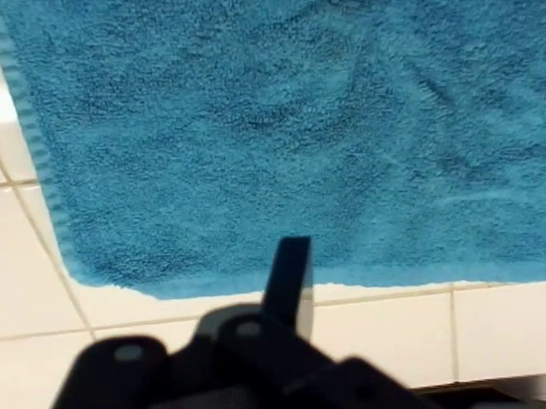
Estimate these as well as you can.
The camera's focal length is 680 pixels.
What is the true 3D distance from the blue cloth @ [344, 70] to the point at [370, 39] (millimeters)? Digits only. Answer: 20
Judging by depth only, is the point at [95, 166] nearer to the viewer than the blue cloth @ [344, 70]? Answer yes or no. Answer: no
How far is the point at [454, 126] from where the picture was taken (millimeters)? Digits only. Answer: 322
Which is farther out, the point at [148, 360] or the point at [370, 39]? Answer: point at [370, 39]
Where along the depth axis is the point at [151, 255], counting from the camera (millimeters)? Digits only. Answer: 395
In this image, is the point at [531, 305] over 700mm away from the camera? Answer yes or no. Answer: no
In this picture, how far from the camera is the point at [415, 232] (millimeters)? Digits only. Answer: 363
